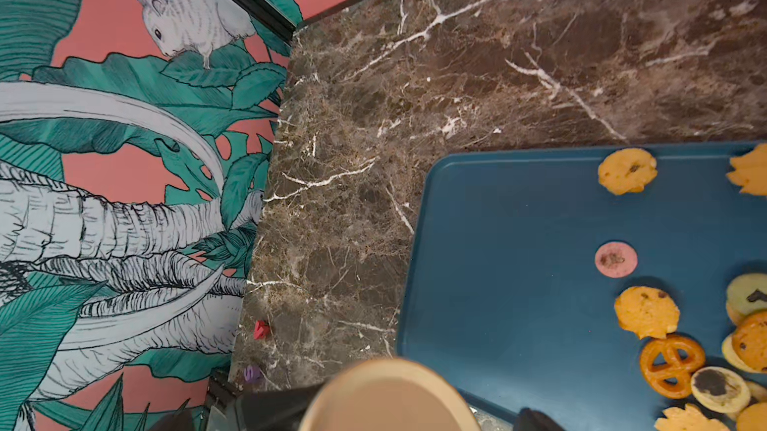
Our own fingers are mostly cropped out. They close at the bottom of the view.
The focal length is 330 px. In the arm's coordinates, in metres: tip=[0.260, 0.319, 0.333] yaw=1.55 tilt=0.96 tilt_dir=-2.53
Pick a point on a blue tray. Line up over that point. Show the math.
Blue tray: pixel (508, 316)
Where the gripper would land: (559, 362)
Error right in the picture ≈ -0.043 m
Error up in the picture ≈ 0.041 m
Picture right, in the arm's axes = (cos(yaw), sin(yaw)) = (cos(1.55), sin(1.55)) = (0.021, 1.000)
Picture up, in the arm's axes = (-sin(yaw), cos(yaw)) = (-1.000, 0.021)
Move = error right * picture right + error up * picture up = -0.043 * (0.021, 1.000) + 0.041 * (-1.000, 0.021) = (-0.042, -0.042) m
Target = tip + move = (0.260, 0.319) + (-0.042, -0.042) = (0.218, 0.277) m
Length of the move = sqrt((-0.042)^2 + (-0.042)^2) = 0.059 m
Lined up before moving (within 0.02 m)? 0.059 >= 0.02, so no
